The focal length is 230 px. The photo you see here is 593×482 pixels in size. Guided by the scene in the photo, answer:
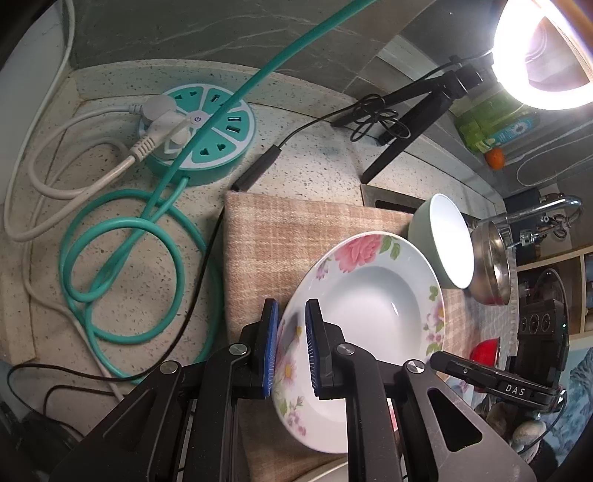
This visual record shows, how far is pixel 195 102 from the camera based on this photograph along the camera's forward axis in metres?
0.174

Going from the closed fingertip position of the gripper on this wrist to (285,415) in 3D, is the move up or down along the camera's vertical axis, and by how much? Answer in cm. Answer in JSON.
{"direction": "down", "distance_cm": 6.3}

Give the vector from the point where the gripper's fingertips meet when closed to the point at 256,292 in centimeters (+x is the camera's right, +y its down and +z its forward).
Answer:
(-2.5, -0.2, 2.7)

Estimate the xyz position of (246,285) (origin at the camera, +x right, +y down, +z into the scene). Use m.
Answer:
(-0.032, 0.027, 0.154)

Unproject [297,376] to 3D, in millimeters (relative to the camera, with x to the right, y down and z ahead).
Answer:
(3, 81, 125)

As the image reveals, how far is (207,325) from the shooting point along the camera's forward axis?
0.551 feet

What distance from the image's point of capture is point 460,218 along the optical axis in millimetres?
222

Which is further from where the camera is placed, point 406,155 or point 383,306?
point 406,155

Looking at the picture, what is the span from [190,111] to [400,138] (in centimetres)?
21.6

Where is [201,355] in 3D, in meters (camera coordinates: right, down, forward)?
(-0.073, 0.088, 0.157)

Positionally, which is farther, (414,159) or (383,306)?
(414,159)

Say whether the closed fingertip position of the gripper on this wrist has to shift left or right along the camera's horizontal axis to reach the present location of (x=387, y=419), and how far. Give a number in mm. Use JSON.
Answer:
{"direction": "right", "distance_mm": 26}

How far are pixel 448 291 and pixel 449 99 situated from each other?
252 millimetres

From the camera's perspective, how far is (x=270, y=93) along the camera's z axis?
222 mm

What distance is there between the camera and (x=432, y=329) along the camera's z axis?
0.570 ft

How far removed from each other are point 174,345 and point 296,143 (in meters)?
0.242

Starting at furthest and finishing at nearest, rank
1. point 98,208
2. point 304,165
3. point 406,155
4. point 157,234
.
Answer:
point 406,155, point 304,165, point 98,208, point 157,234

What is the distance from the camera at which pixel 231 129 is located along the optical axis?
0.188 m

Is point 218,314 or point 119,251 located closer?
point 119,251

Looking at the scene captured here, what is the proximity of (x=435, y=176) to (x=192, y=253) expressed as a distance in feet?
1.487

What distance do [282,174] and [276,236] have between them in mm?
86

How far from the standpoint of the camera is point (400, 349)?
0.177 m

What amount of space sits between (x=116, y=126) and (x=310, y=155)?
0.227 metres

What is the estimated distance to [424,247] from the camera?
0.191 meters

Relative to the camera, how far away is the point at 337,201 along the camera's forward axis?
251 millimetres

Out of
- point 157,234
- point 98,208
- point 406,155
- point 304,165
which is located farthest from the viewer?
point 406,155

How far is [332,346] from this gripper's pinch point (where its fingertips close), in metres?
0.051
